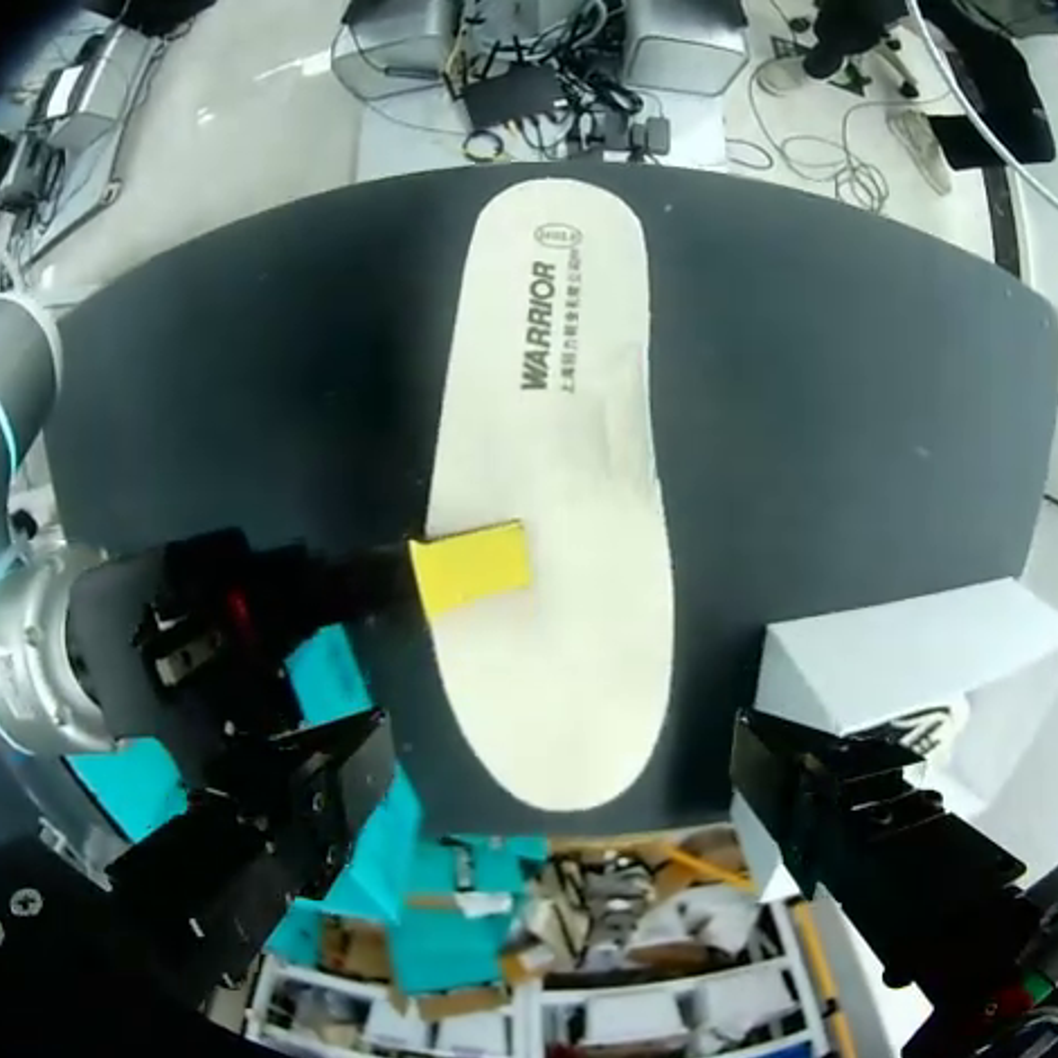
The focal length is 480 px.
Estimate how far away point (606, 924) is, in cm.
138.3
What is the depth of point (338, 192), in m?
0.243
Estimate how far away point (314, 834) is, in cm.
6.1
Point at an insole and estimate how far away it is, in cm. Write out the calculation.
Pixel: (554, 665)
Opposite edges: (431, 500), (658, 490)
Apparent size = √((658 − 431)² + (500 − 490)²) = 227 px
Physical size ≈ 7.5 cm
Distance from the camera = focal length × physical size / apparent size = 480 × 7.5 / 227 = 15.9 cm
